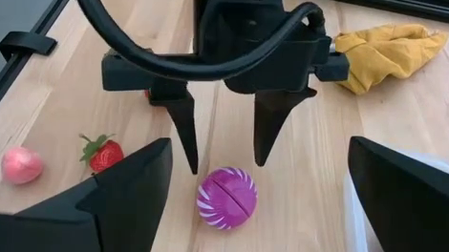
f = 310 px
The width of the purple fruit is 54 mm.
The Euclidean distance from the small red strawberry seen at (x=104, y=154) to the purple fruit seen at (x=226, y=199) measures 120 mm.
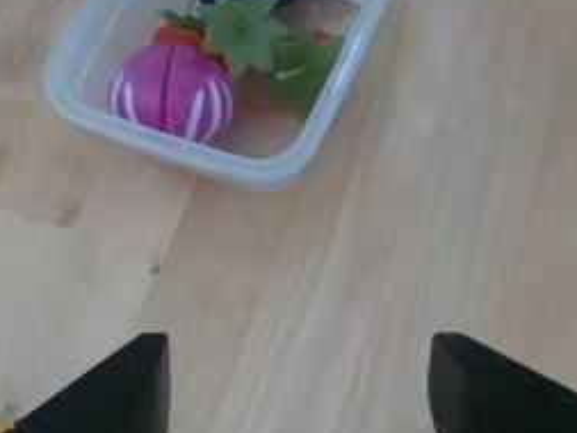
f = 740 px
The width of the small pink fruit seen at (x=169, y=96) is 49 mm.
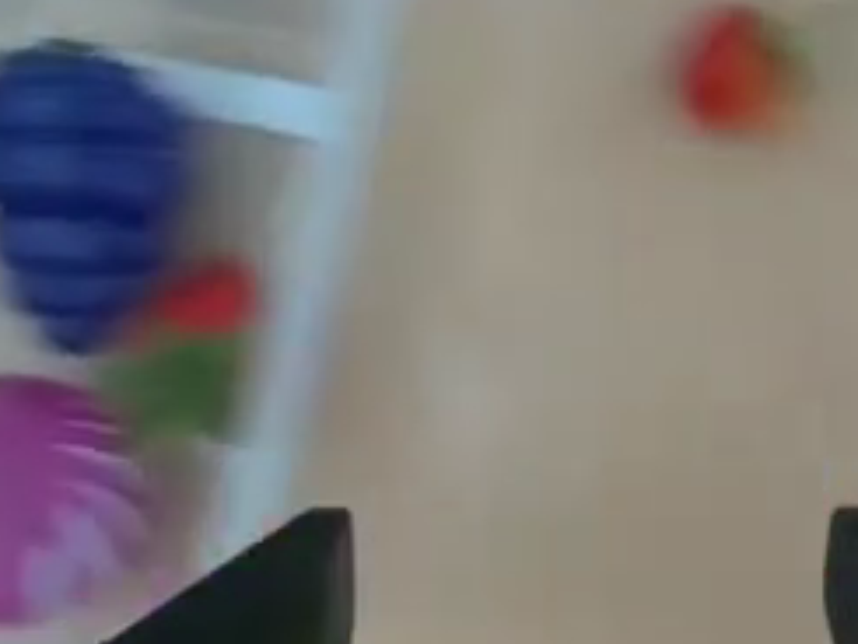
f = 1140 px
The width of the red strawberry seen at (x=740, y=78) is 26 mm.
